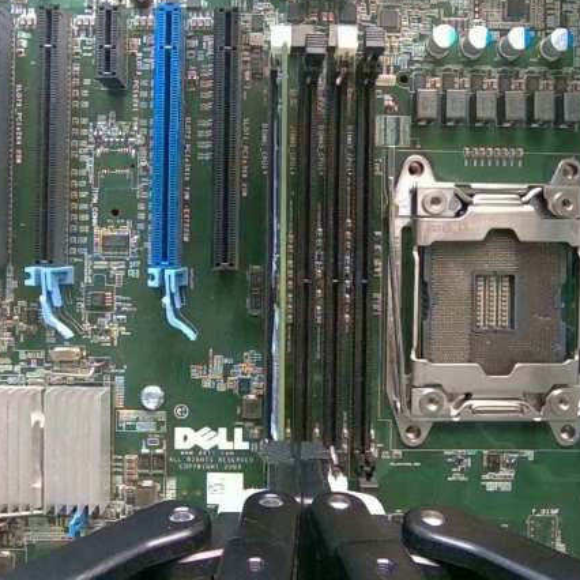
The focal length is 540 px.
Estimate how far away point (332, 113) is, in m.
0.191
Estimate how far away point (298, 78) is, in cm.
18.9
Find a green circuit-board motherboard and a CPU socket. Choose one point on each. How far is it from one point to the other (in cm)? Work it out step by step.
Green circuit-board motherboard: at (184, 124), depth ≈ 19.3 cm
CPU socket: at (496, 311), depth ≈ 19.2 cm
Gap in the image plane ≈ 13.1 cm
Depth gap = 19.3 − 19.2 = 0.1 cm
Straight-line distance = √(gap in the image plane² + depth gap²) = √(13.1² + 0.1²) = 13.1 cm
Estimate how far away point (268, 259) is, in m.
0.192
